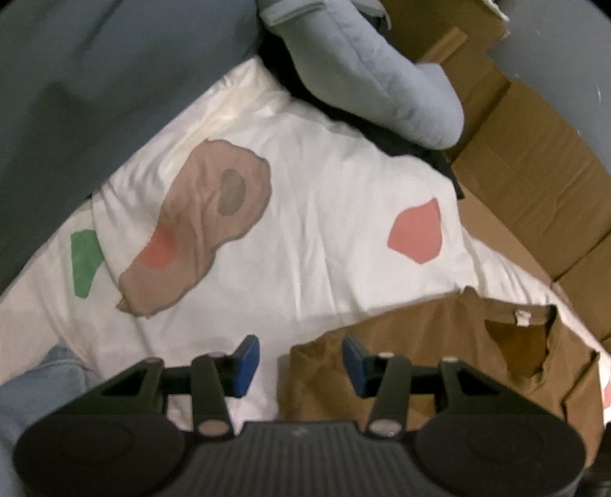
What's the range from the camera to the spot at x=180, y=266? About 0.193 meters
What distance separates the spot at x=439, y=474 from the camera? About 0.039 meters
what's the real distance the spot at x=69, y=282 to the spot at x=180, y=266 About 0.091 meters
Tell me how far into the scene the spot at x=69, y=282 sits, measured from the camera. About 0.164 meters
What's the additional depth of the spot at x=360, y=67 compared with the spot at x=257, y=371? About 0.034 meters
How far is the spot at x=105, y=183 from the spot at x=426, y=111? About 0.285 meters
